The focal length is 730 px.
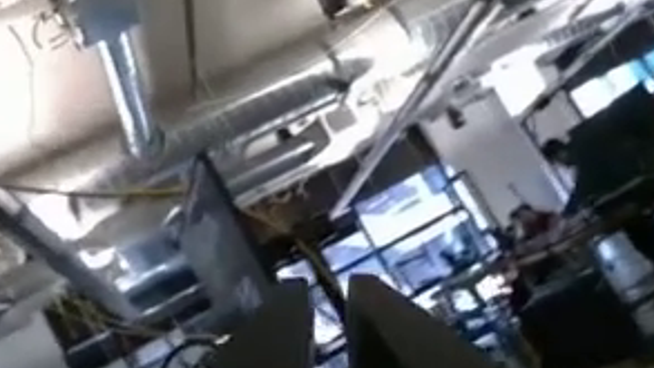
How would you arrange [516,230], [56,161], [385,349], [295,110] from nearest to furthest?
[385,349], [56,161], [295,110], [516,230]

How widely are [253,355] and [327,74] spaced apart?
4583mm

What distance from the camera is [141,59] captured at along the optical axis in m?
3.386

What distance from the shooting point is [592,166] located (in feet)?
14.894

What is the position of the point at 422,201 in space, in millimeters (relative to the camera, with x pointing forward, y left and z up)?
(5221, -662, -124)

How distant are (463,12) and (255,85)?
4.626 ft

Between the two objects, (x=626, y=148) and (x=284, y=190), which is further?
(x=284, y=190)

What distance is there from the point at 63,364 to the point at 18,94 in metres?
2.251

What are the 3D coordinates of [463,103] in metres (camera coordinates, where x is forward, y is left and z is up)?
(5.331, -0.964, 0.581)

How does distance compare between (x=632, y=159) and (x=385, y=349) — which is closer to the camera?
(x=385, y=349)

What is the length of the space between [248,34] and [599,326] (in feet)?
8.819

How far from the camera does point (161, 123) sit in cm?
429.4

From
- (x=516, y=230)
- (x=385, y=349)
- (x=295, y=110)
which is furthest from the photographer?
(x=516, y=230)

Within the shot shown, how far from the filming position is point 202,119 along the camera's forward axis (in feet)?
14.150

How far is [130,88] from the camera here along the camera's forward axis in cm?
352.7

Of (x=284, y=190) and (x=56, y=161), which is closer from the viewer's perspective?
(x=56, y=161)

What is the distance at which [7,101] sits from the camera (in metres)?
3.411

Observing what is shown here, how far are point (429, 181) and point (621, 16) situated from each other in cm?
179.0

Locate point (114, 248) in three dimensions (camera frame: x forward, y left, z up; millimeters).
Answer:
(5003, 1499, -454)

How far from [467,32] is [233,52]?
154.9 centimetres

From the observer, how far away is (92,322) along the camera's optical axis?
4974mm

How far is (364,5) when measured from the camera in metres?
4.556

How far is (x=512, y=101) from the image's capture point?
531.6 centimetres
